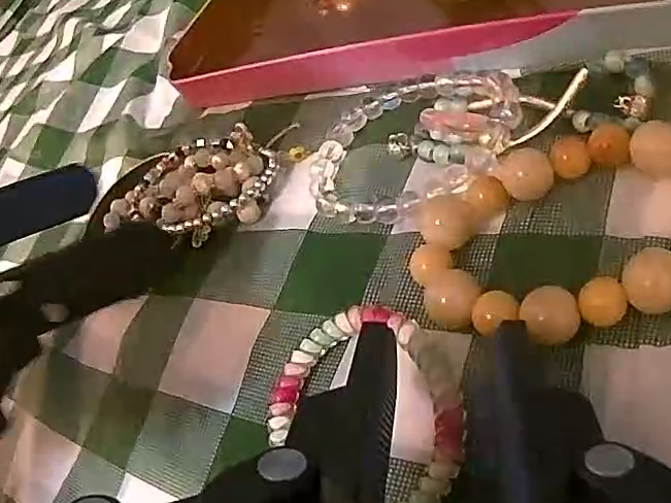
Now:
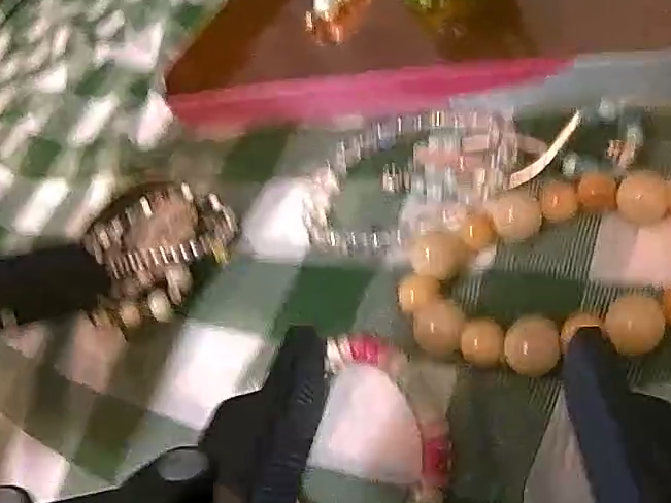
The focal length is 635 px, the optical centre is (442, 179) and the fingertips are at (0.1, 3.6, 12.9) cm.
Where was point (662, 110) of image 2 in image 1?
out of view
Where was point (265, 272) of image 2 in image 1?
[272, 244]
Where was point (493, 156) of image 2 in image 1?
[498, 116]
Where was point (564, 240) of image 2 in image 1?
[577, 197]
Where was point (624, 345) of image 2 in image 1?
[643, 303]
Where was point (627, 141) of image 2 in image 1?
[637, 93]
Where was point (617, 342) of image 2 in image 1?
[636, 301]
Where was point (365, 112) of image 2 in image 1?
[370, 79]
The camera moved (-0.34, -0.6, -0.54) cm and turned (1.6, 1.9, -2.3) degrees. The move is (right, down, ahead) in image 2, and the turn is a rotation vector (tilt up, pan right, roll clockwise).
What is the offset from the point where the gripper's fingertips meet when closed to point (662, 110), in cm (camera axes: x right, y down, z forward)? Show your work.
Match in image 1: out of view, so can't triangulate
Depth ~ 16.1 cm
Right of the camera ~ 5.8 cm
Down from the camera ~ -1.8 cm
Offset = (right, down, depth) - fingertips = (5.8, -1.8, 16.1) - (0.1, 3.6, 12.9) = (5.7, -5.4, 3.2) cm
Would the fingertips close on that exact spot? no
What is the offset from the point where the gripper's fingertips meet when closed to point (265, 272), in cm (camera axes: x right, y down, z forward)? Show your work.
Match in image 1: (272, 244)
Lens distortion: too large to triangulate
Depth ~ 18.8 cm
Right of the camera ~ -5.4 cm
Down from the camera ~ 2.9 cm
Offset = (right, down, depth) - fingertips = (-5.4, 2.9, 18.8) - (0.1, 3.6, 12.9) = (-5.5, -0.7, 5.9) cm
Would the fingertips close on that exact spot? no
